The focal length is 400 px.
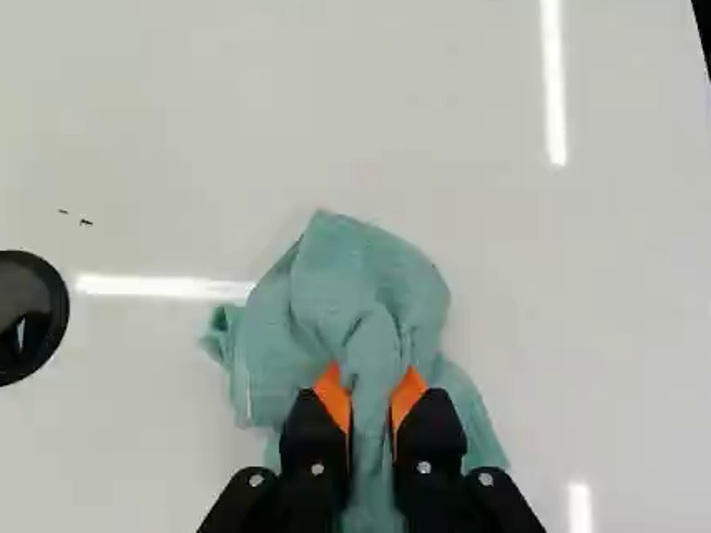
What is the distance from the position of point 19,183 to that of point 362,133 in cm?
24.3

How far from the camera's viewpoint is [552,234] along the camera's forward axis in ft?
0.898

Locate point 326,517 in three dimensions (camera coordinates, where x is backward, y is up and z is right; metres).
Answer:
(-0.104, -0.070, -0.008)

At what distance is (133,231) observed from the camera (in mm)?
277

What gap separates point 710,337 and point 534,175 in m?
0.161

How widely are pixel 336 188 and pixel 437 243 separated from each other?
8.0 cm

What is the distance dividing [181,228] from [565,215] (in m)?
0.264

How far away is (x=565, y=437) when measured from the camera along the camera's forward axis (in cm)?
23.5

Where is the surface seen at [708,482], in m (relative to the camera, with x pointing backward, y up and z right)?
(-0.226, -0.135, 0.223)

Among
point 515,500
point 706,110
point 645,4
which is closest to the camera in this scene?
point 515,500

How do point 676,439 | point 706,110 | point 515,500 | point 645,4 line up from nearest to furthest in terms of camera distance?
point 515,500 → point 676,439 → point 706,110 → point 645,4

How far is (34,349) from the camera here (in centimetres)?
25.4

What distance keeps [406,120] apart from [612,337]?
207 mm

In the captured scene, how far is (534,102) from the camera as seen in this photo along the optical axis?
11.90 inches

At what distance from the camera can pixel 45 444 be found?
238 millimetres

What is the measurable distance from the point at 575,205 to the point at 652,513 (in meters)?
0.205

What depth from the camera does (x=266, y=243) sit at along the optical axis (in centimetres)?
27.4

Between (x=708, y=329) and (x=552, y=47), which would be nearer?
(x=708, y=329)

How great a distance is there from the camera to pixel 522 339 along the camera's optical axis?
0.831ft

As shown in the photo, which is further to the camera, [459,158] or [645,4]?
[645,4]

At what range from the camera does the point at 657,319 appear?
0.256 m

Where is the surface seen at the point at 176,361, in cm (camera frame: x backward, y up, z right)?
(-25.2, -6.1, -11.4)

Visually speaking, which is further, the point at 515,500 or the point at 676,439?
the point at 676,439
